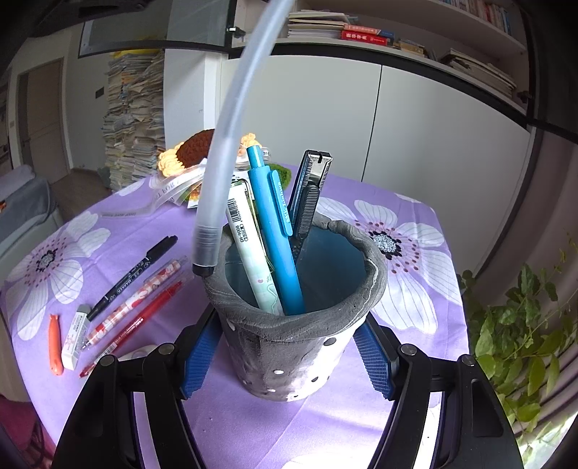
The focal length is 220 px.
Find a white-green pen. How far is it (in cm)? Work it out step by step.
Pixel: (249, 248)
Edge pixels: (239, 252), (263, 246)
Size in pixels = √((263 - 239)² + (252 - 246)²) = 25 px
Actual size ≈ 1.1 cm
Depth = focal length × actual size / size in pixels = 220 × 1.1 / 25 = 9.7 cm
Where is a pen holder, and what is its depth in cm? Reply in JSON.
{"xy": [375, 274], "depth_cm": 7.8}
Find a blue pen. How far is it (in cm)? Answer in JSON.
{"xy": [274, 231], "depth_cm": 9.4}
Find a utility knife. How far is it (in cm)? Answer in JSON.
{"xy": [310, 194], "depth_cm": 9.5}
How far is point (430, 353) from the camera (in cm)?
14.5
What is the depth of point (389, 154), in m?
0.551
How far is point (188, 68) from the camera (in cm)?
52.5
